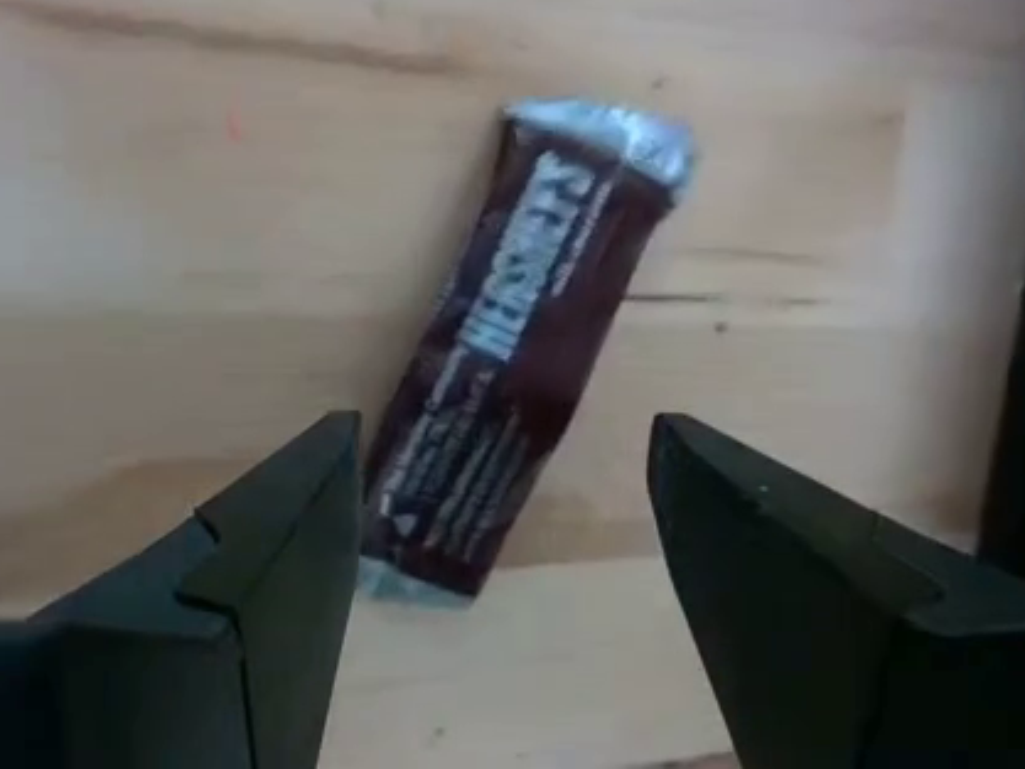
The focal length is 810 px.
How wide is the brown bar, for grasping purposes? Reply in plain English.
Approximately 2.8 centimetres.
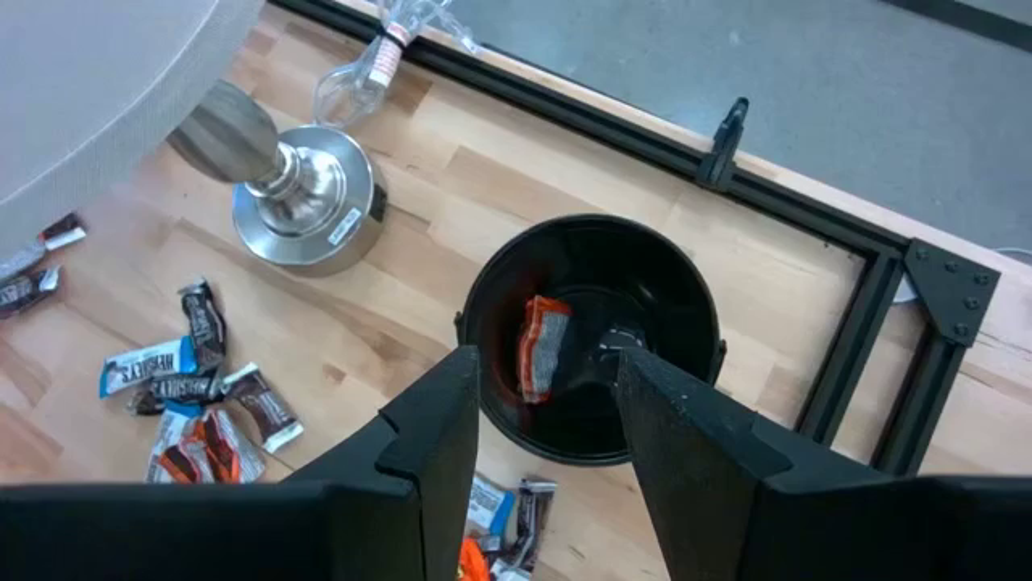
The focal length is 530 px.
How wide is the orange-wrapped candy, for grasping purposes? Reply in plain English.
Approximately 3.3 centimetres.
